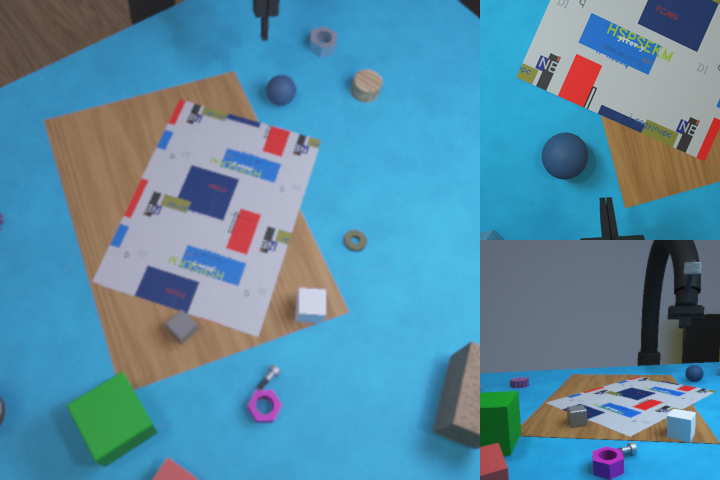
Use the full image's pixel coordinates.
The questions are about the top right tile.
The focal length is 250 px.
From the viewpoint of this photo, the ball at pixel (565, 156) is 8 in away.
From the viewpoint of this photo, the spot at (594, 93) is 10 in away.
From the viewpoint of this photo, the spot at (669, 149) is 10 in away.
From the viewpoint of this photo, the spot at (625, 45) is 10 in away.
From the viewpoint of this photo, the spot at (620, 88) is 10 in away.
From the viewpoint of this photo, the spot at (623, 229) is 10 in away.
